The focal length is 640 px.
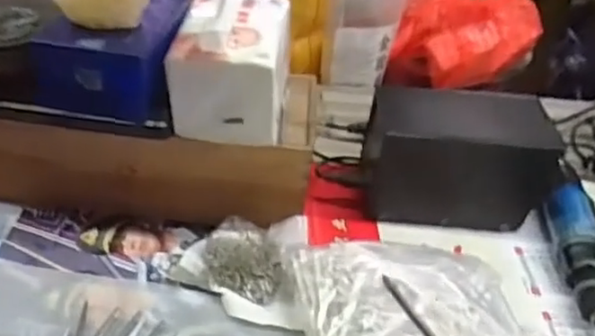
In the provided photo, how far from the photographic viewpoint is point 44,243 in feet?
1.829

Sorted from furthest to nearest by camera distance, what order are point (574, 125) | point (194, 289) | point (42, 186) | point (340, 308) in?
1. point (574, 125)
2. point (42, 186)
3. point (194, 289)
4. point (340, 308)

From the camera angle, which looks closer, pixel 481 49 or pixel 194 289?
pixel 194 289

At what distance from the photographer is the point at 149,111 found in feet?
1.735

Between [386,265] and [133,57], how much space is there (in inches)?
9.71

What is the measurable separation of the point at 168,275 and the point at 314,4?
1.580 ft

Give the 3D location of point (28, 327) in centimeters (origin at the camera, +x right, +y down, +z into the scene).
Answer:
(-21.3, 12.6, 48.0)

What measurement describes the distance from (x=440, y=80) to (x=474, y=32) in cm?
7.3

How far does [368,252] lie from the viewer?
1.656 feet

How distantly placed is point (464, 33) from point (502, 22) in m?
0.061

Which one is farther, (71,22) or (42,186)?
(42,186)

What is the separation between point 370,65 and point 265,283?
1.348ft

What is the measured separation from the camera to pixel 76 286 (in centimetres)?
52.2

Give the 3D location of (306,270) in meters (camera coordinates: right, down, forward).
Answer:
(0.007, 0.082, 0.513)

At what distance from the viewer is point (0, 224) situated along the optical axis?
571 millimetres

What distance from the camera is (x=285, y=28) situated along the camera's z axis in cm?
58.1

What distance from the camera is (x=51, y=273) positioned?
53.3 centimetres

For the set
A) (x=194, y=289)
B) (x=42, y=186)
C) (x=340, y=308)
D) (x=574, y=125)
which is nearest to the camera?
(x=340, y=308)

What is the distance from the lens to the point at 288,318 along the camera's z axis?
0.517 meters

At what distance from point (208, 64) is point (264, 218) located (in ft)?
0.543

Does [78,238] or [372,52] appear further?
[372,52]

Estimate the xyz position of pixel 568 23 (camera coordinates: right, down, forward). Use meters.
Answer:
(0.771, -0.411, 1.981)

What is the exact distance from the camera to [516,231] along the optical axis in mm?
659
